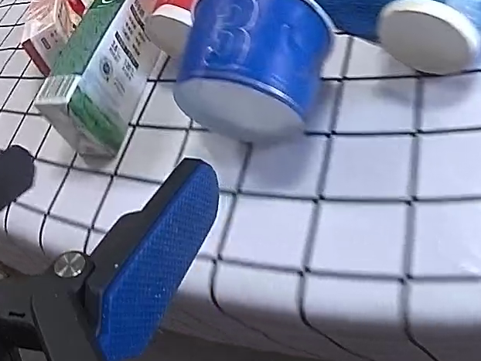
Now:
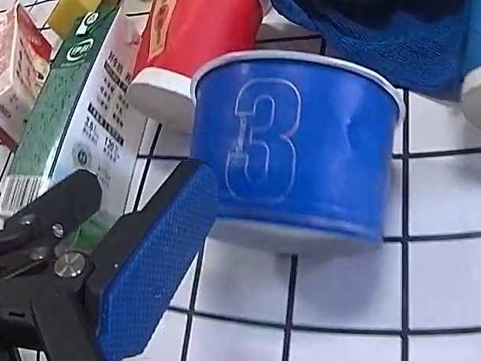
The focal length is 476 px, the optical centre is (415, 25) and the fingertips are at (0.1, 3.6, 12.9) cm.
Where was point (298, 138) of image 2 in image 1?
[252, 30]
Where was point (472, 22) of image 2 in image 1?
out of view
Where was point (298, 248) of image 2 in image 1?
[254, 137]
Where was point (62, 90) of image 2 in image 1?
[96, 21]
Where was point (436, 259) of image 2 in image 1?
[350, 149]
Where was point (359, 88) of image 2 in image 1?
[300, 8]
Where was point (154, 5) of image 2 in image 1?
out of view
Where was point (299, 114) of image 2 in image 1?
[255, 16]
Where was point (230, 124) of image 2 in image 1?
[211, 24]
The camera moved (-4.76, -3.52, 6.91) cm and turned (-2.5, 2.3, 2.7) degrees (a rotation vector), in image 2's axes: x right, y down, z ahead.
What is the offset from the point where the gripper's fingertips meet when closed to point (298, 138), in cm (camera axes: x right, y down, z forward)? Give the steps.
Same point in image 1: (252, 30)
Lens distortion: small
Corrected for the turn = (252, 30) rotated by (2.5, -2.3, -2.7) degrees = (230, 17)
Shift in y = 17 − 138 = -121 px
Pixels from centre = 17 − 25 = -8 px
Depth = (focal length × move down − pixels from centre × move ahead) ÷ shift = (476 × (-3.52) − (-8) × 6.91) ÷ (-121) = (-1675.52 − (-55.28)) ÷ (-121) = -1620.24 ÷ (-121) = 13.4 cm
Right of the camera ≈ -3.4 cm
Down from the camera ≈ 3.3 cm
Offset = (right, down, depth) − fingertips = (-3.4, 3.3, 13.4) − (0.1, 3.6, 12.9) = (-3.5, -0.3, 0.5) cm
Is that point where the fingertips would close? maybe
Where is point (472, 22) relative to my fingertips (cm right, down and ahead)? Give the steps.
Same point in image 1: out of view, so can't triangulate
Estimated depth ≈ 19.2 cm
Right of the camera = (x − centre x) × depth ÷ focal length = (472 − 415) × 19.2 ÷ 476 = 2.3 cm
Down from the camera = (y − centre y) × depth ÷ focal length = (22 − 25) × 19.2 ÷ 476 = -0.1 cm
Offset = (right, down, depth) − fingertips = (2.3, -0.1, 19.2) − (0.1, 3.6, 12.9) = (2.2, -3.7, 6.3) cm
Is that point where the fingertips would close? no
